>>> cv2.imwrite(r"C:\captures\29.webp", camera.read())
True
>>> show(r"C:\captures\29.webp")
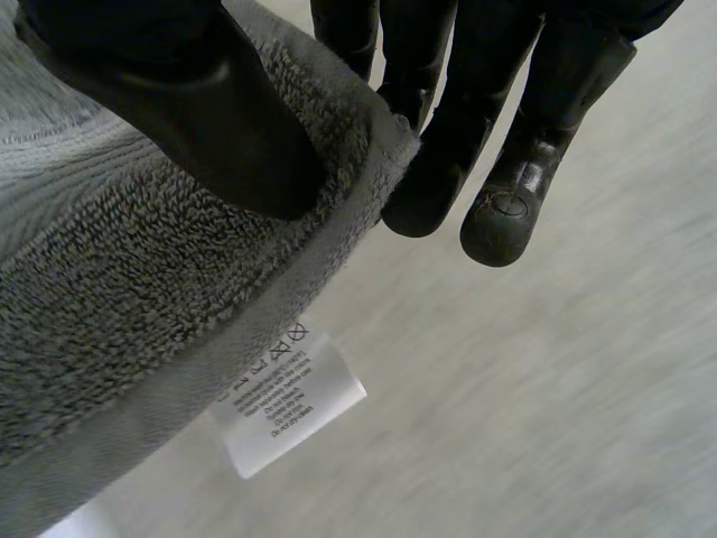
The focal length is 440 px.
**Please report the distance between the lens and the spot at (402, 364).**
about 0.549 metres

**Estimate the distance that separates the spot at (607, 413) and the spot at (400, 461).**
about 0.262 metres

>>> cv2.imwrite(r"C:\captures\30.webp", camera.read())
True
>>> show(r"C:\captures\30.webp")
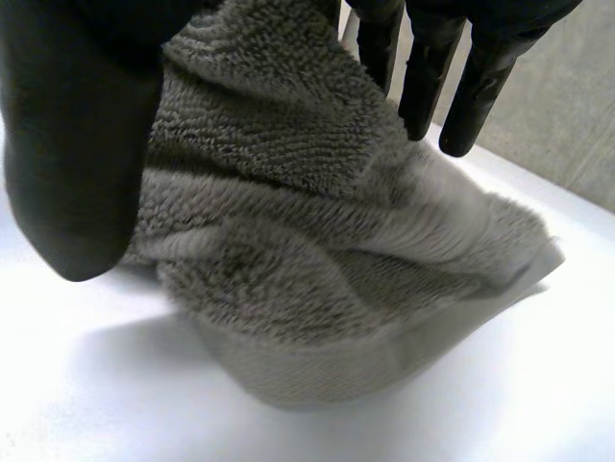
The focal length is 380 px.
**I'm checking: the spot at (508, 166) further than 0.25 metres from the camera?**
yes

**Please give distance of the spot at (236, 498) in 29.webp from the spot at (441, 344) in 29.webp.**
about 0.314 metres

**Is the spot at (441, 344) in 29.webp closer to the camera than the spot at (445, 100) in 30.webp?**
yes

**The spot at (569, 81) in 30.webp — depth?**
about 0.538 metres

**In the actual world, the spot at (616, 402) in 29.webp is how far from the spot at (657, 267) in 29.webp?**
about 0.179 metres

